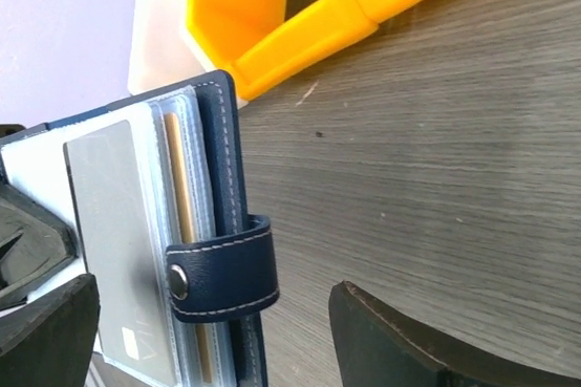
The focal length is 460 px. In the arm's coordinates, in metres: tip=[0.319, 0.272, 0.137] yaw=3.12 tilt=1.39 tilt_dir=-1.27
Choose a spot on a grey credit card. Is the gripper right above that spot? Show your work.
Grey credit card: at (101, 153)
Spot straight below the gripper: (213, 287)
Error right in the picture ≈ -0.008 m
Error up in the picture ≈ 0.043 m
Picture right, in the arm's axes = (cos(yaw), sin(yaw)) = (cos(3.12), sin(3.12)) = (-1.000, 0.022)
Picture up, in the arm's axes = (-sin(yaw), cos(yaw)) = (-0.022, -1.000)
Move = error right × picture right + error up × picture up = -0.008 × (-1.000, 0.022) + 0.043 × (-0.022, -1.000) = (0.007, -0.043) m
Goal = tip + move = (0.319, 0.272) + (0.007, -0.043) = (0.326, 0.229) m
Length of the move = √(0.007² + (-0.043)²) = 0.044 m
Lined up (within 0.02 m)? 0.044 ≥ 0.02, so no
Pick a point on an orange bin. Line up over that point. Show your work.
Orange bin: at (258, 45)
Spot straight below the gripper: (213, 287)
Error right in the picture ≈ -0.062 m, after correcting for the viewing angle (in raw pixels, the point is right of the landing spot)
Error up in the picture ≈ 0.174 m
Picture right, in the arm's axes = (cos(yaw), sin(yaw)) = (cos(3.12), sin(3.12)) = (-1.000, 0.022)
Picture up, in the arm's axes = (-sin(yaw), cos(yaw)) = (-0.022, -1.000)
Move = error right × picture right + error up × picture up = -0.062 × (-1.000, 0.022) + 0.174 × (-0.022, -1.000) = (0.058, -0.175) m
Goal = tip + move = (0.319, 0.272) + (0.058, -0.175) = (0.377, 0.097) m
Length of the move = √(0.058² + (-0.175)²) = 0.184 m
Lined up to begin with (within 0.02 m)? 0.184 ≥ 0.02, so no
